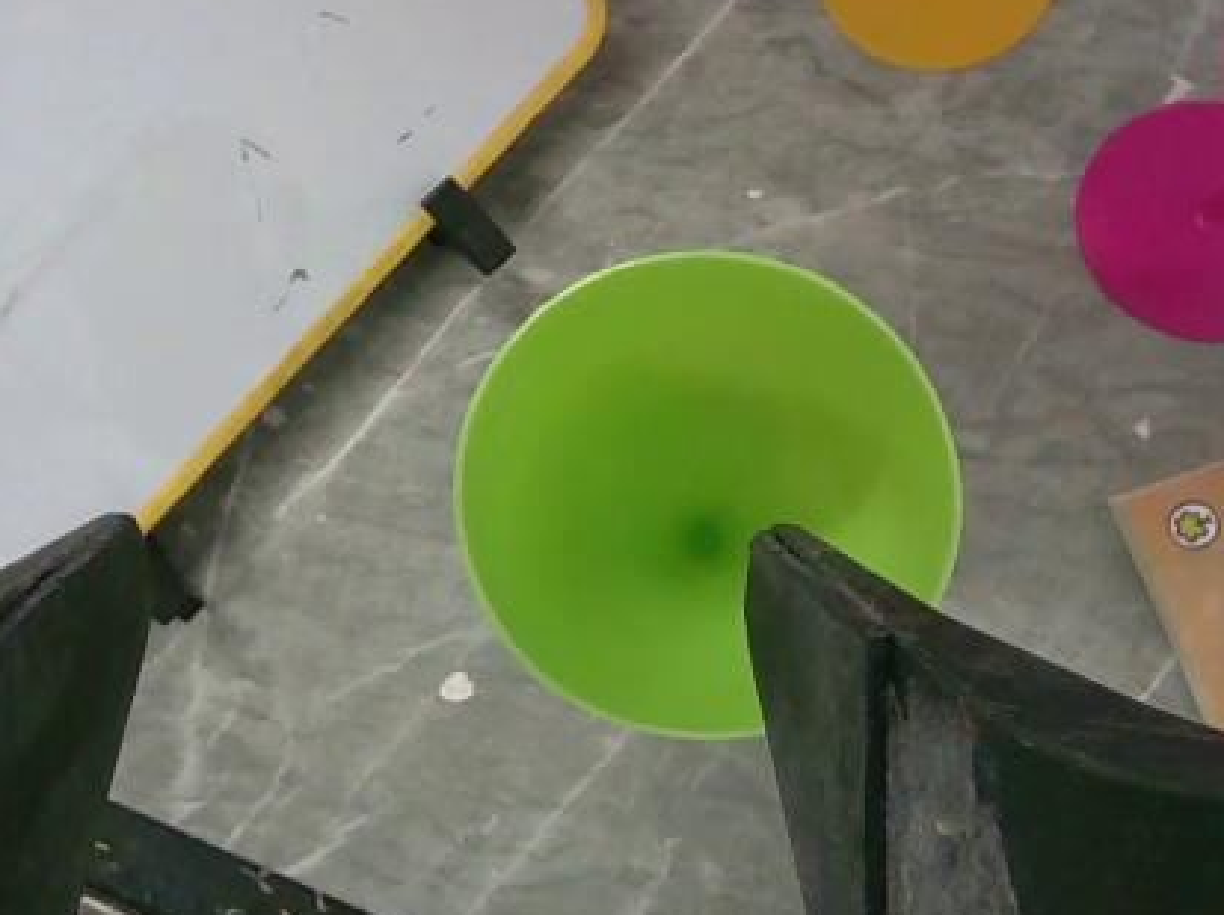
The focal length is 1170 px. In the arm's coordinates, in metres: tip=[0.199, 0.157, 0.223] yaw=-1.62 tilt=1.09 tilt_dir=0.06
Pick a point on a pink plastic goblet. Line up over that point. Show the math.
Pink plastic goblet: pixel (1216, 205)
Where the gripper would land: (551, 568)
Error right in the image ≈ 0.176 m
Error up in the image ≈ 0.111 m
Image right, in the arm's axes = (cos(yaw), sin(yaw)) = (cos(-1.62), sin(-1.62)) = (-0.049, -0.999)
Image up, in the arm's axes = (-sin(yaw), cos(yaw)) = (0.999, -0.049)
Move = error right × image right + error up × image up = 0.176 × (-0.049, -0.999) + 0.111 × (0.999, -0.049) = (0.102, -0.181) m
Target = tip + move = (0.199, 0.157) + (0.102, -0.181) = (0.301, -0.024) m
Distance to move = √(0.102² + (-0.181)²) = 0.208 m
Lined up before the move (within 0.02 m)? 0.208 ≥ 0.02, so no
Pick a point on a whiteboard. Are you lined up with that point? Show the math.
Whiteboard: pixel (4, 99)
Where the gripper would land: (551, 568)
Error right in the image ≈ -0.161 m
Error up in the image ≈ 0.133 m
Image right, in the arm's axes = (cos(yaw), sin(yaw)) = (cos(-1.62), sin(-1.62)) = (-0.049, -0.999)
Image up, in the arm's axes = (-sin(yaw), cos(yaw)) = (0.999, -0.049)
Move = error right × image right + error up × image up = -0.161 × (-0.049, -0.999) + 0.133 × (0.999, -0.049) = (0.141, 0.154) m
Target = tip + move = (0.199, 0.157) + (0.141, 0.154) = (0.340, 0.311) m
Distance to move = √(0.141² + 0.154²) = 0.209 m
Lined up (within 0.02 m)? 0.209 ≥ 0.02, so no
